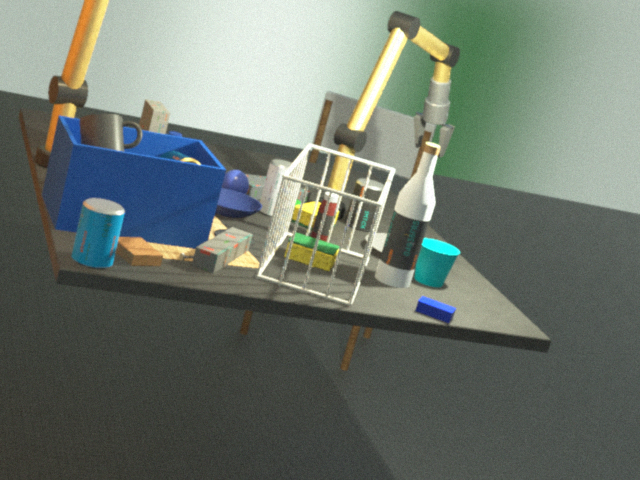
Query: I want the depth gap: how far behind the mug at pixel <106, 131> is the bowl at pixel <236, 204>? I need it in centimetres. Answer in a sentence.
Result: Behind the mug at pixel <106, 131>, at a greater camera distance, sits the bowl at pixel <236, 204>, by 43 centimetres.
Query: The can at pixel <97, 233> vs the ball at pixel <236, 181>, which is nearer the lens? Answer in a sentence.
Result: Of the can at pixel <97, 233> and the ball at pixel <236, 181>, nearest the camera position is the can.
Query: What's the distance between the spot at pixel <634, 377> and the mug at pixel <106, 131>? I need it in centimetres. Answer in a sentence.
Result: The estimated distance from the mug at pixel <106, 131> to the spot at pixel <634, 377> is 325 centimetres.
Query: If I'm looking through this camera, how far away is the spot at pixel <528, 418>? I need it in centimetres. Answer in a sentence.
Result: The spot at pixel <528, 418> appears at a camera distance of 424 centimetres.
Query: Say the depth of the spot at pixel <408, 203>. I need it in centimetres. Answer in a sentence.
Result: The distance between the lens and the spot at pixel <408, 203> is 246 centimetres.
Query: Pick the farther one: the spot at pixel <120, 133> or the spot at pixel <634, 377>. Answer in a sentence.
Result: Looking at the spot at pixel <120, 133> and the spot at pixel <634, 377>, the one further back is the spot at pixel <634, 377>.
